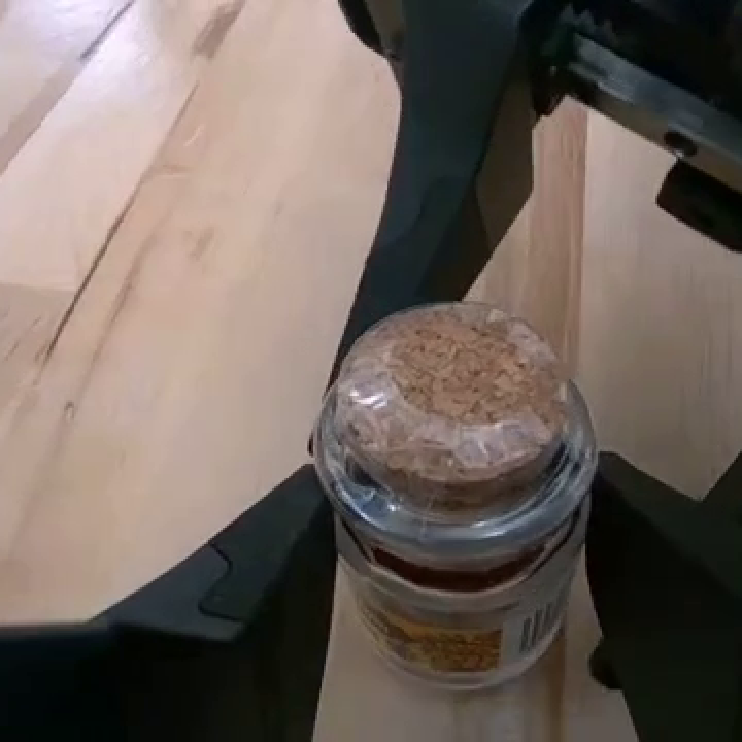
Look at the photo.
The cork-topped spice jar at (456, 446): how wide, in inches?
1.4

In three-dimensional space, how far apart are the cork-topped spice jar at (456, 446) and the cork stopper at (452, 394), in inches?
0.3

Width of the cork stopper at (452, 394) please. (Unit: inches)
1.2

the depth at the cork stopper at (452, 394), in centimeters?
8.4

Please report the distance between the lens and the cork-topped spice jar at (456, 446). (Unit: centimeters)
7.9

